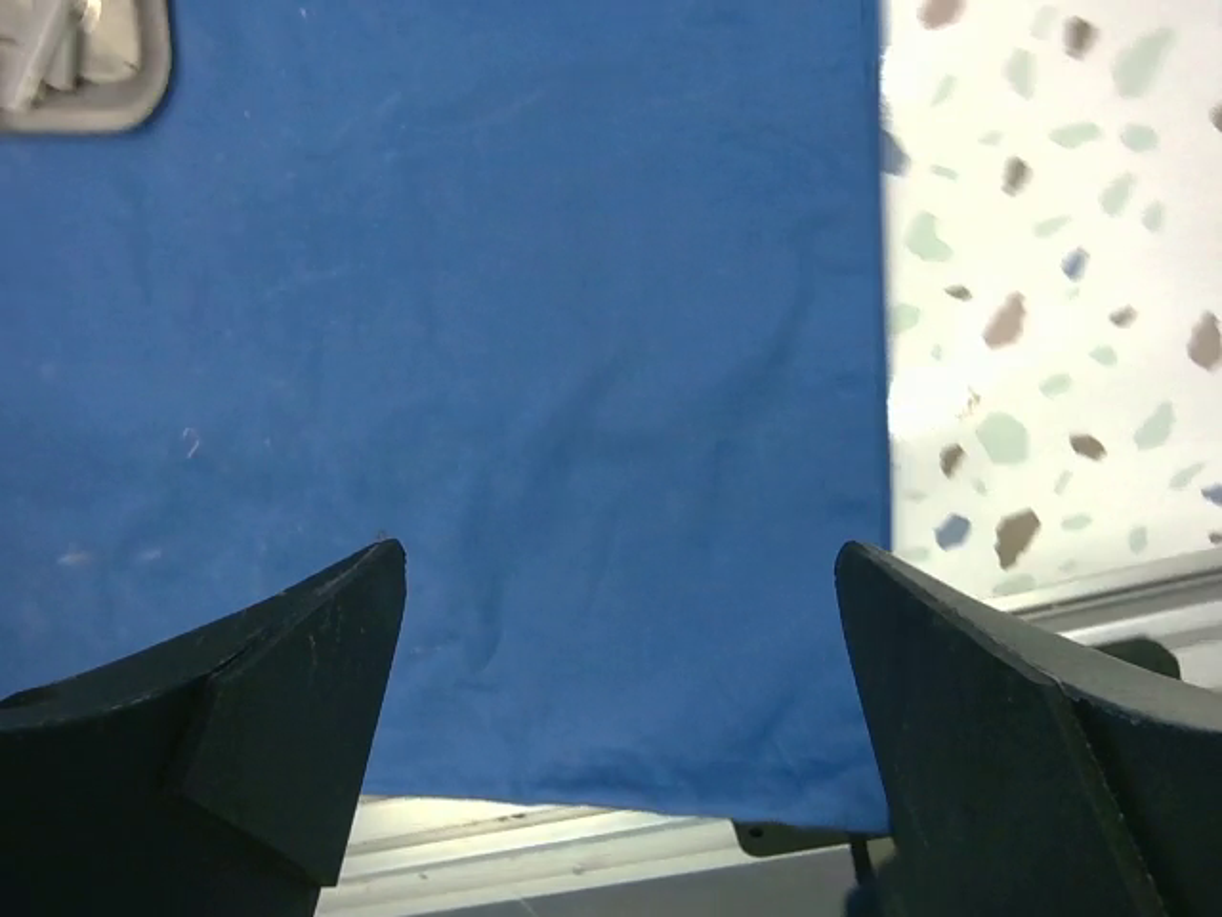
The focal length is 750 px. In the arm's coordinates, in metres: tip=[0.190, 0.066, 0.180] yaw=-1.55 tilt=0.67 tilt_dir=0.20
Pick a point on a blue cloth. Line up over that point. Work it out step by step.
Blue cloth: pixel (503, 285)
Spot straight below the gripper: (682, 428)
Offset right in the picture: about -0.073 m
Offset up in the picture: about 0.058 m
Picture right, in the arm's axes = (cos(yaw), sin(yaw)) = (cos(-1.55), sin(-1.55)) = (0.021, -1.000)
Picture up, in the arm's axes = (-sin(yaw), cos(yaw)) = (1.000, 0.021)
Move = offset right * picture right + offset up * picture up = -0.073 * (0.021, -1.000) + 0.058 * (1.000, 0.021) = (0.056, 0.074) m
Target = tip + move = (0.190, 0.066) + (0.056, 0.074) = (0.246, 0.140) m
Length of the move = sqrt(0.056^2 + 0.074^2) = 0.093 m
Lined up to begin with (within 0.02 m)? 0.093 >= 0.02, so no
